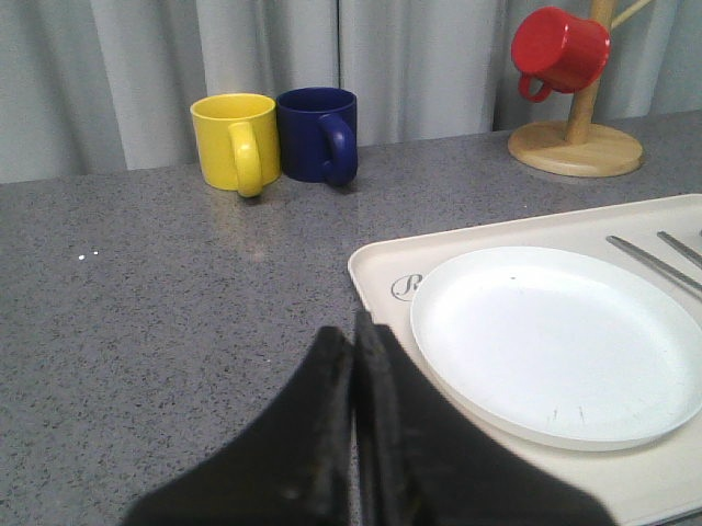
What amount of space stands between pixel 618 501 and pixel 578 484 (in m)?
0.02

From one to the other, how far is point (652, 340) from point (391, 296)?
0.589 feet

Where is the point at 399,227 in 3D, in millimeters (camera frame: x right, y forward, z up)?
(45, 504, 11)

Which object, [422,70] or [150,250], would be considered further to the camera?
[422,70]

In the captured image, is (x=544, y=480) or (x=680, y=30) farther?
(x=680, y=30)

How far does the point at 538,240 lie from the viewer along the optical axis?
18.65 inches

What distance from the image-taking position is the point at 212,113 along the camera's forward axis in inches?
23.11

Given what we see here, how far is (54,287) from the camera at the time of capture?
43.2 centimetres

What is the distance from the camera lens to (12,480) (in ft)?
0.94

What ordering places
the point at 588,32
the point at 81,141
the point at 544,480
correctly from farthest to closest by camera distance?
the point at 81,141 → the point at 588,32 → the point at 544,480

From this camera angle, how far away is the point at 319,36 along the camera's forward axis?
1.966ft

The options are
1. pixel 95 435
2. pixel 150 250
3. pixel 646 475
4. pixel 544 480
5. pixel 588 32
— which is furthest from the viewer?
pixel 588 32

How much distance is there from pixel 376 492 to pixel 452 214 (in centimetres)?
45.1

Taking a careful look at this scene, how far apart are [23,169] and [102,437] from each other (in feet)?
1.35

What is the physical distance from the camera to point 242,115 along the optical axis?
1.955 ft

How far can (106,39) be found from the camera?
0.55 meters

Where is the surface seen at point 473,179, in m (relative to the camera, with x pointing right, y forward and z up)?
(0.132, 0.585, 0.065)

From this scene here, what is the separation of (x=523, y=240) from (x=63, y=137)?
506 millimetres

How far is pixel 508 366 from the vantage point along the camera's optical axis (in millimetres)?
348

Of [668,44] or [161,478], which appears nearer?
[161,478]

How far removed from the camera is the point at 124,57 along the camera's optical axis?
0.56 m

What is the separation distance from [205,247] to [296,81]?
25.0 cm

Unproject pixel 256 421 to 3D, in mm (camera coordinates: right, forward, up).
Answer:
(-14, 80, -27)
